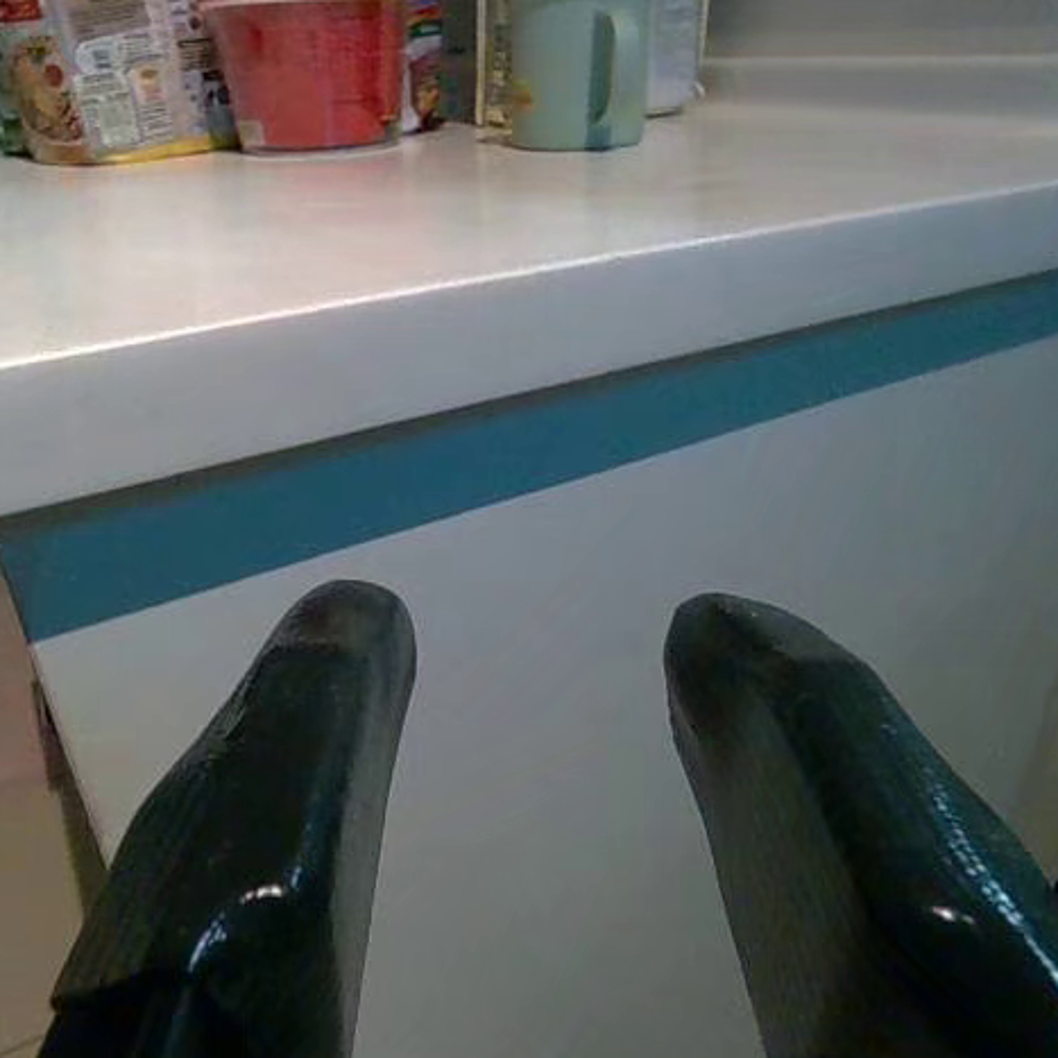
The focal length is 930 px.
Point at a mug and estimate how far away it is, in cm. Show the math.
Position in the image: (581, 50)
Edges: (513, 74), (646, 74)
Apparent size = 646 − 513 = 133 px
Real size ≈ 7.5 cm
Depth = focal length × real size ÷ apparent size = 930 × 7.5 ÷ 133 = 52.4 cm
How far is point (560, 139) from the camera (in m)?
0.52
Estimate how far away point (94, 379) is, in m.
0.21
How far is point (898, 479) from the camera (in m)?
0.41
